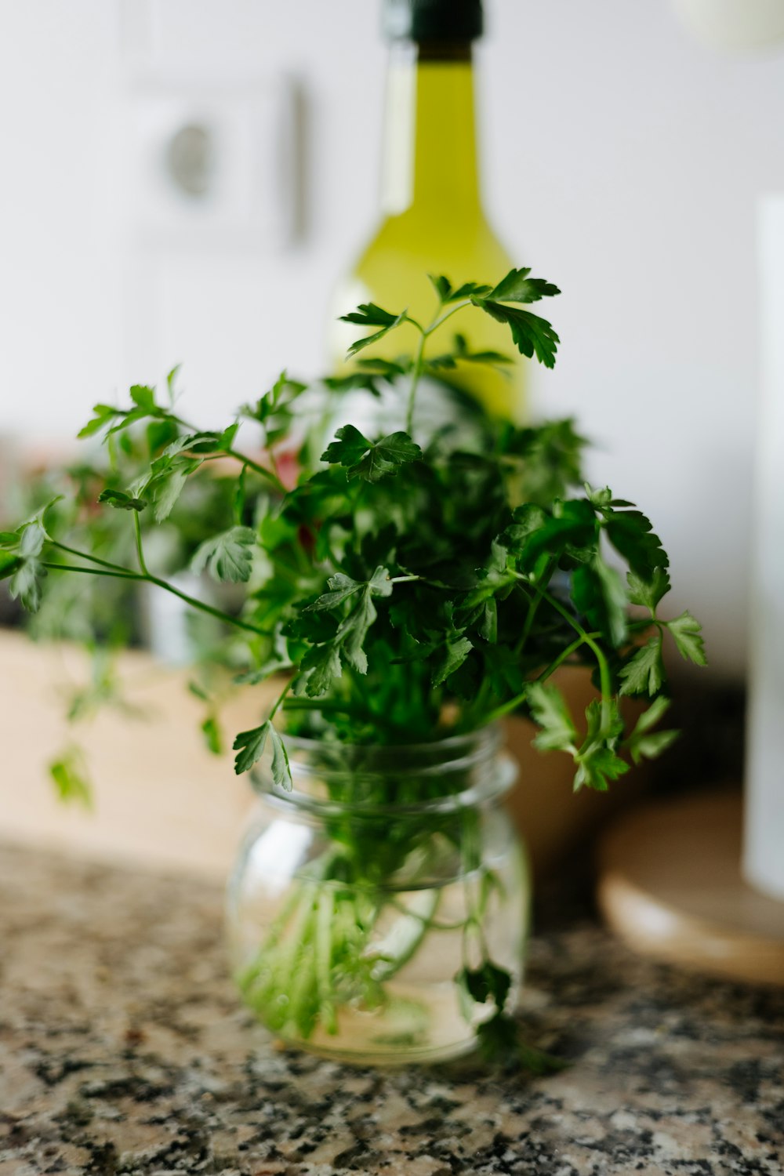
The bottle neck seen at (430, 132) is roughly 36 mm across.
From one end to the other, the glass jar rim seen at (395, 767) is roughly 86 mm.
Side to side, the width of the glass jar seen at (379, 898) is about 98 mm.
